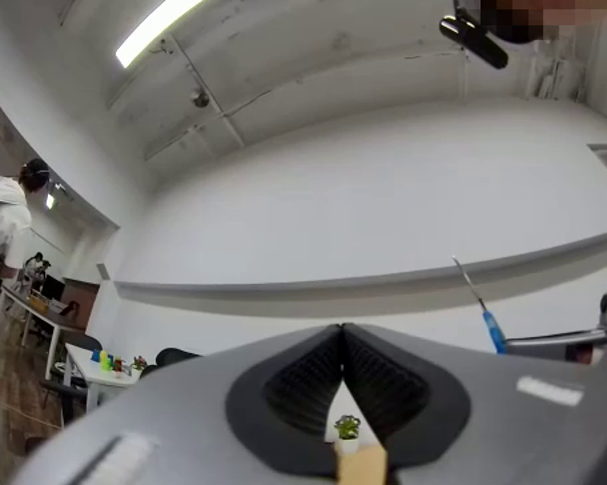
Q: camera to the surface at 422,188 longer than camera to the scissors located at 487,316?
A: Yes.
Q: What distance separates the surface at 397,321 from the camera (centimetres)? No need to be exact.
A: About 82 cm.
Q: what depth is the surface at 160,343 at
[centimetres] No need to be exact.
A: About 136 cm.
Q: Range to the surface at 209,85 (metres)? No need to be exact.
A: About 1.70 m.
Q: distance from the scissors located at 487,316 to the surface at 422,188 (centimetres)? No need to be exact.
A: About 98 cm.
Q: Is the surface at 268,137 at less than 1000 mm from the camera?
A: No.
